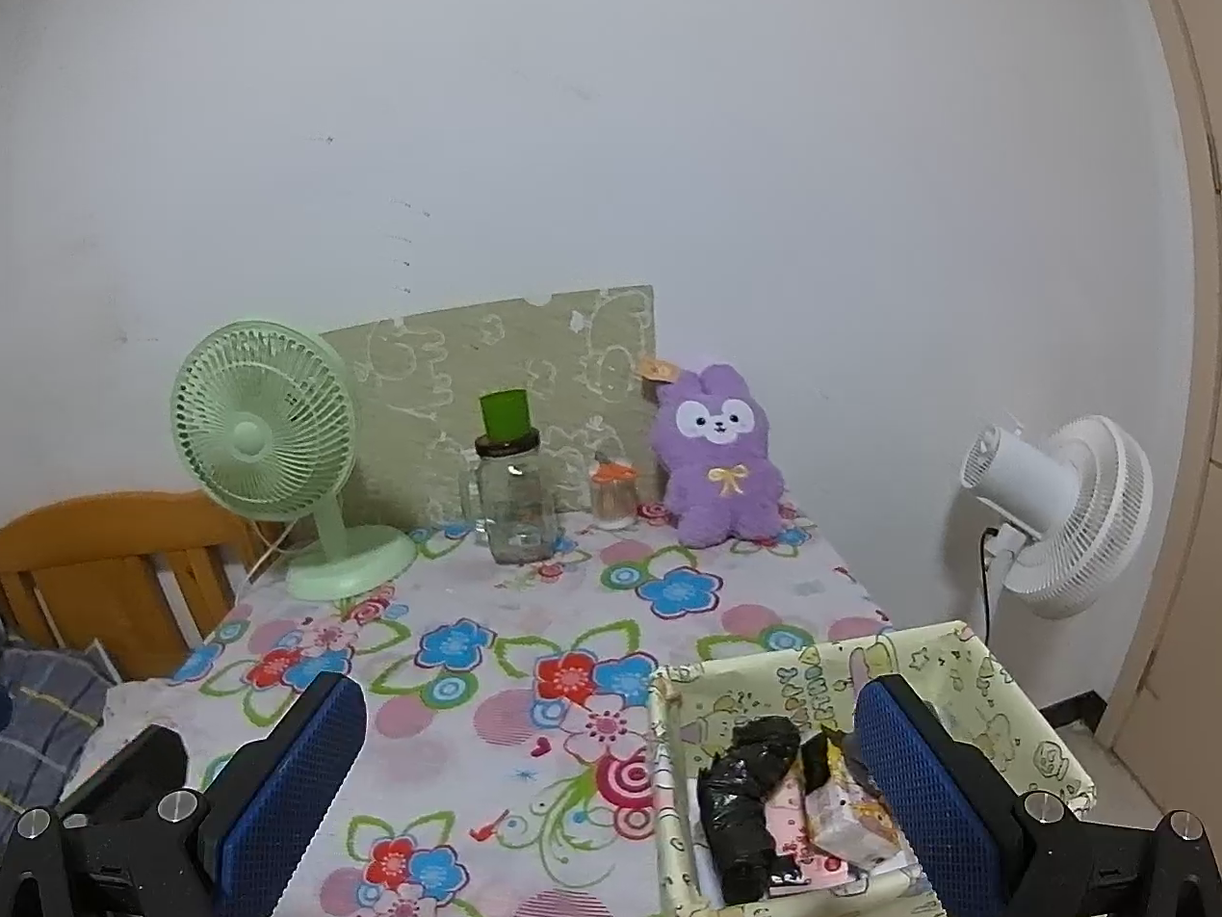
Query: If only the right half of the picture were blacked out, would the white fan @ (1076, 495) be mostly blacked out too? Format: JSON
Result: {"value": "yes"}
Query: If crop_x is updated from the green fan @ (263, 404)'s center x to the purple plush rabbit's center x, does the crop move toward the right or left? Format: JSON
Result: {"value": "right"}
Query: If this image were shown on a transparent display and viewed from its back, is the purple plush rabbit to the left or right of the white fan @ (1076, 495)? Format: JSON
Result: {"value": "right"}
